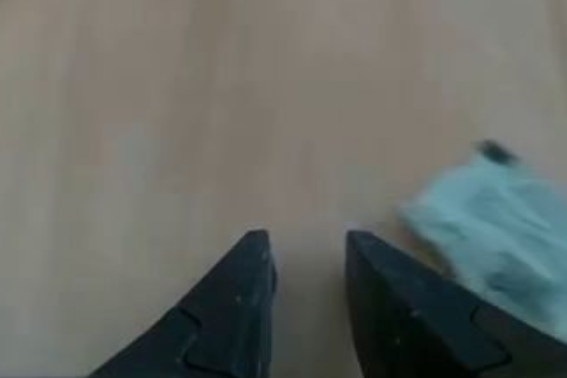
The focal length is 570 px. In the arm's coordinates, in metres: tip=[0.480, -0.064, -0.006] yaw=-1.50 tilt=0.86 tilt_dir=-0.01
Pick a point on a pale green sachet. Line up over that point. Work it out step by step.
Pale green sachet: at (546, 266)
Going straight down, the gripper lands at: (296, 259)
Gap right in the picture ≈ 0.052 m
Gap up in the picture ≈ -0.002 m
Picture right, in the arm's axes = (cos(yaw), sin(yaw)) = (cos(-1.50), sin(-1.50)) = (0.071, -0.997)
Picture up, in the arm's axes = (-sin(yaw), cos(yaw)) = (0.997, 0.071)
Move = gap right · picture right + gap up · picture up = 0.052 · (0.071, -0.997) + (-0.002) · (0.997, 0.071) = (0.002, -0.052) m
New position = tip + move = (0.480, -0.064) + (0.002, -0.052) = (0.482, -0.116) m
Distance to move = √(0.002² + (-0.052)²) = 0.052 m
Already lined up (within 0.02 m)? 0.052 ≥ 0.02, so no
